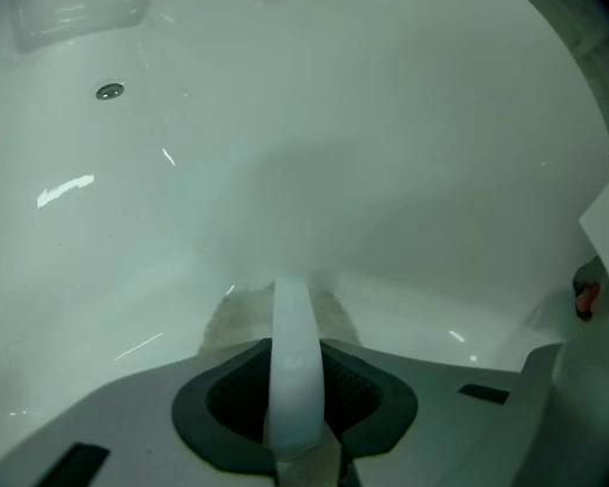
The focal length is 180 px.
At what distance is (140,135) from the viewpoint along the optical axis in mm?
210

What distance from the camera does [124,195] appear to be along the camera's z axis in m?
0.18

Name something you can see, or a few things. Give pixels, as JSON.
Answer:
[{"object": "cloth", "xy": [229, 318]}]

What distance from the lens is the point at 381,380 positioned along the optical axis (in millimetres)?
56

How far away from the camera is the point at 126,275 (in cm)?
16.6

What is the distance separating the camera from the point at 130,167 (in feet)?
0.63
